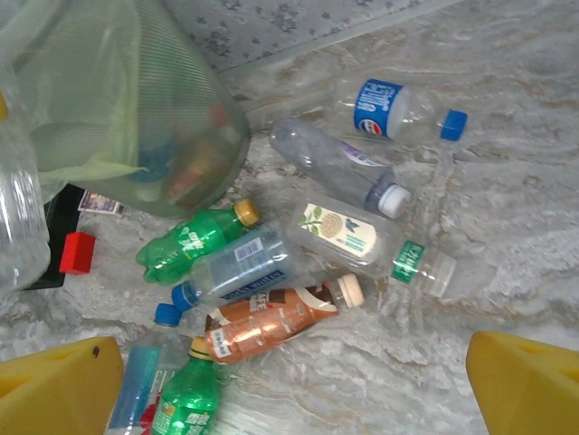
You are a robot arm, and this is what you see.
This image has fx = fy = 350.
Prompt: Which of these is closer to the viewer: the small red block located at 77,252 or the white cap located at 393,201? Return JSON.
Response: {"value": "white cap"}

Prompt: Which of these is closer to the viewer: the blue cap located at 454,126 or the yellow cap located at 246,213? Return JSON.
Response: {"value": "blue cap"}

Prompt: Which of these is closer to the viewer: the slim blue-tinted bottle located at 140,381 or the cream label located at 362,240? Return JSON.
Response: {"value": "cream label"}

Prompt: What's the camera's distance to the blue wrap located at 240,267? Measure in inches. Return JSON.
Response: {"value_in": 14.8}

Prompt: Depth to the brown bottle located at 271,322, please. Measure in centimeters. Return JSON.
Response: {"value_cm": 34.4}

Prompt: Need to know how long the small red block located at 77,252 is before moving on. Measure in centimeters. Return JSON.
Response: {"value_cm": 6.7}

